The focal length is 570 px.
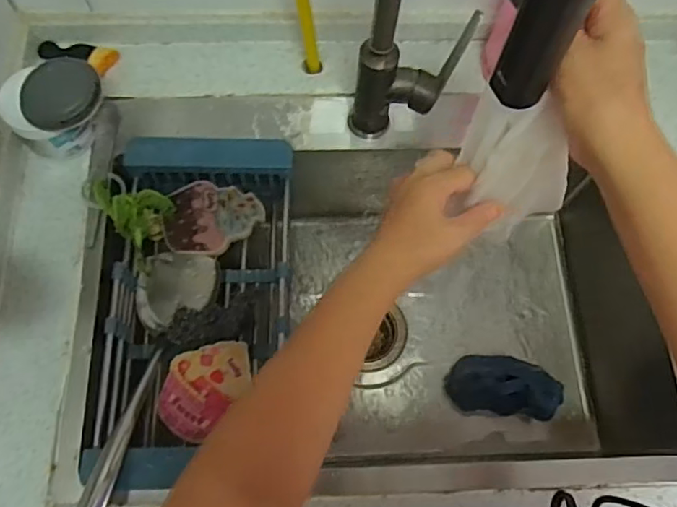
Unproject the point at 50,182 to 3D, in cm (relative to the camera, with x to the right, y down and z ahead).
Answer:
(-32.7, -8.1, 64.6)

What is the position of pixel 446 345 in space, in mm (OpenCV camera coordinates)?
(152, 129, 799)

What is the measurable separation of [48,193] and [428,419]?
0.554 metres

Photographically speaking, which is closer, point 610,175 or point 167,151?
point 610,175

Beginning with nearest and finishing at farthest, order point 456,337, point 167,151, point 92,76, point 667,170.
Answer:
point 667,170
point 92,76
point 167,151
point 456,337

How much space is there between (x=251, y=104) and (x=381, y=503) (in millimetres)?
470

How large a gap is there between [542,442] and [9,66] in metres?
0.811

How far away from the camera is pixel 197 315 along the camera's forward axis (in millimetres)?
650

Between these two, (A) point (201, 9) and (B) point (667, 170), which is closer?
(B) point (667, 170)

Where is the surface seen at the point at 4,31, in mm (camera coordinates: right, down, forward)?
(-386, -257, 657)

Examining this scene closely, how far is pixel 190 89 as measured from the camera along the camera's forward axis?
2.294ft

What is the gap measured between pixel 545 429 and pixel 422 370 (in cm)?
17.7

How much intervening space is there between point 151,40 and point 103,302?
0.346m

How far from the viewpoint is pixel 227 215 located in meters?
0.696

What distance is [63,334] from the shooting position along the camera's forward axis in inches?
23.35

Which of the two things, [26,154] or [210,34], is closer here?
[26,154]

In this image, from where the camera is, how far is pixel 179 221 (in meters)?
0.686

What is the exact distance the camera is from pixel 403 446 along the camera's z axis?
76.7 centimetres

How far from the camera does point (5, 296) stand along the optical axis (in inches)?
23.76

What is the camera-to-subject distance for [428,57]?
733 mm

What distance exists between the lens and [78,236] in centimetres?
63.0

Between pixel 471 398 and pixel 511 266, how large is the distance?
0.708 ft

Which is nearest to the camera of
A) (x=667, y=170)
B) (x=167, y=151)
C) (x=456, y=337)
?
(x=667, y=170)
